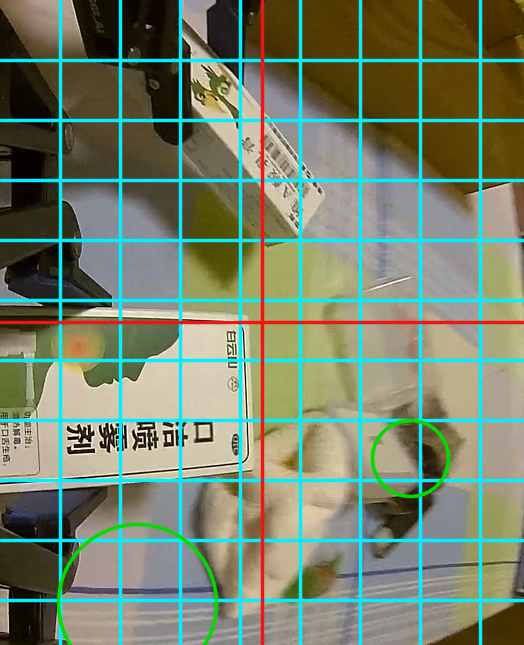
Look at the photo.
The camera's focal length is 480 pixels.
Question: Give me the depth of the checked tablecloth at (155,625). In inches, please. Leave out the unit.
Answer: 8.4

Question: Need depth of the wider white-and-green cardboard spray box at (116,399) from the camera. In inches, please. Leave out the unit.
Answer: 5.0

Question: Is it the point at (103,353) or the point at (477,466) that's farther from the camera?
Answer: point at (477,466)

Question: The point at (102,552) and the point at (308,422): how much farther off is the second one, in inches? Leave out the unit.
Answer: 2.5

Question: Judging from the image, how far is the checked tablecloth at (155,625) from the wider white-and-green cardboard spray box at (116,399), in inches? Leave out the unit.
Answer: 6.4

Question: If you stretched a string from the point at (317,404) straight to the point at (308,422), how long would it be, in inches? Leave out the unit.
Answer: 1.8

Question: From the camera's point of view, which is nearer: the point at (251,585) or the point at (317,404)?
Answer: point at (251,585)

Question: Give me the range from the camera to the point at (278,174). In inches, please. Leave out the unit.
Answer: 9.2

